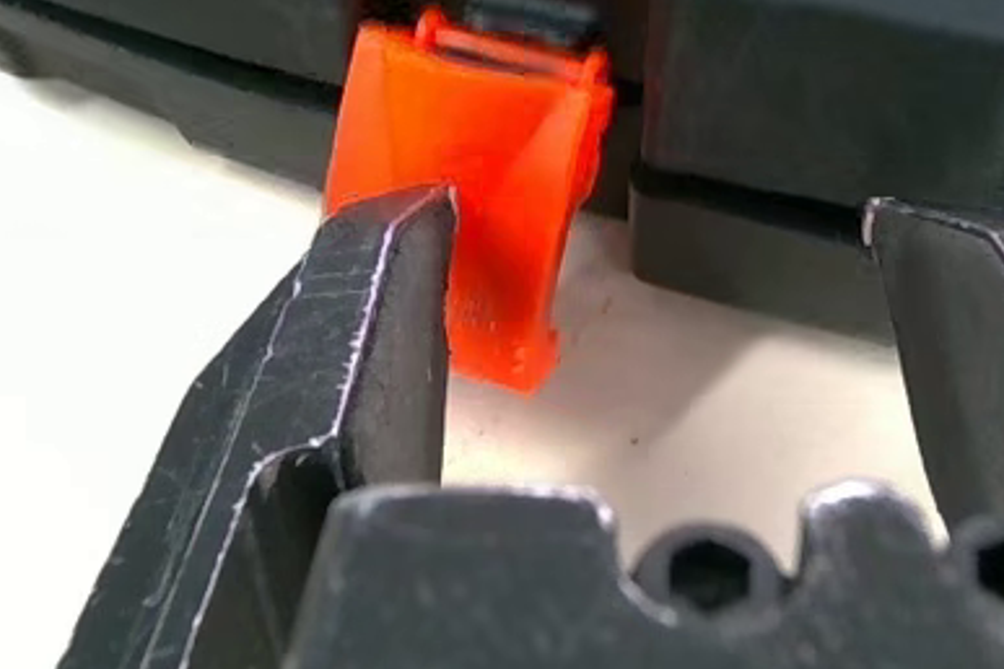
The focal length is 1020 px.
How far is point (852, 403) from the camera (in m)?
0.14
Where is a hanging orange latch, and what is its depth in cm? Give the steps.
Location: (481, 185)
Endpoints: (327, 166), (573, 222)
Span in the image = √((573 − 327)² + (222 − 166)²) = 252 px
True span ≈ 3.0 cm
Depth = focal length × true span ÷ span in the image = 1020 × 3.0 ÷ 252 = 12.1 cm
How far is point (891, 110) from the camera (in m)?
0.10
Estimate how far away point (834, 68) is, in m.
0.10
